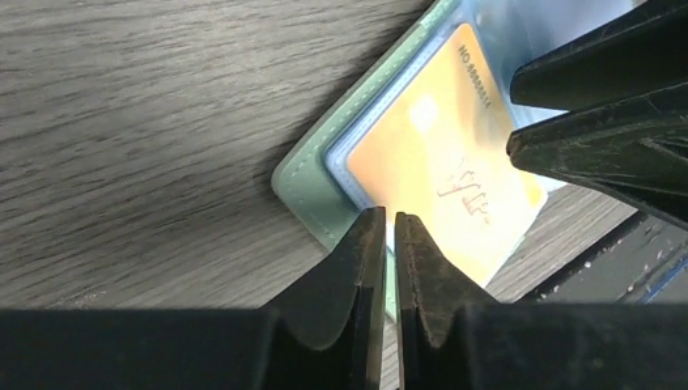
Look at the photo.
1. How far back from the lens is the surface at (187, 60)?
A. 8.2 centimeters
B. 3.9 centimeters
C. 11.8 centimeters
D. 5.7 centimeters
C
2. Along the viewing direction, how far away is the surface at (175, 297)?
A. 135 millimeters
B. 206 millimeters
A
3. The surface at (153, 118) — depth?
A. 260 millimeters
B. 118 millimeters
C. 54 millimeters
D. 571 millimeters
B
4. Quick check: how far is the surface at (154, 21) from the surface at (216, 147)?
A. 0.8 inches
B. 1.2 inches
B
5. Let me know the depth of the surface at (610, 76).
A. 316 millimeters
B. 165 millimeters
B
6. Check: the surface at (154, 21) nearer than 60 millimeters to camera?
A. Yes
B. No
B
